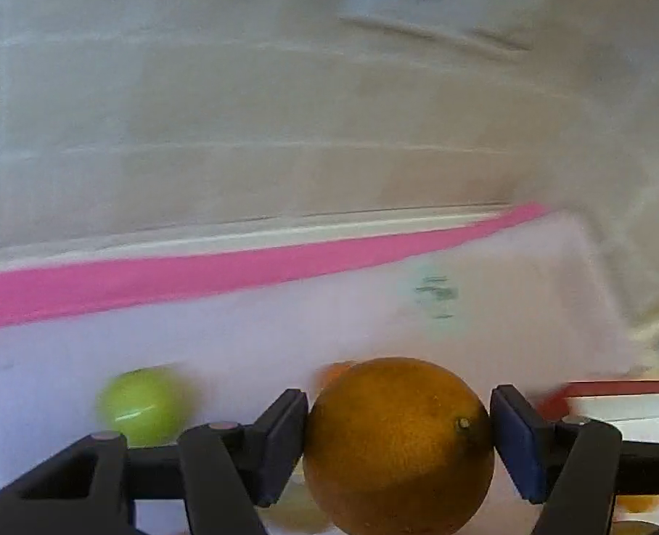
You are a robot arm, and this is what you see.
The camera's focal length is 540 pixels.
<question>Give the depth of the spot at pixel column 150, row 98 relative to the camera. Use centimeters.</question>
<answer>28.6 centimeters.</answer>
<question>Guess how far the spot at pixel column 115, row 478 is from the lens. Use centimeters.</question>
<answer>8.2 centimeters.</answer>
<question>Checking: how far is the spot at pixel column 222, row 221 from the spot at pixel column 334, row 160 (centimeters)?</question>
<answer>9.4 centimeters.</answer>
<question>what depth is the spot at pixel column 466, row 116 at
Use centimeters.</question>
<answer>42.3 centimeters.</answer>
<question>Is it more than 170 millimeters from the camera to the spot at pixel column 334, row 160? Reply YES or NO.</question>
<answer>YES.</answer>
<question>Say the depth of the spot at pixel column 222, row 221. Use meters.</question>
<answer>0.394 meters.</answer>
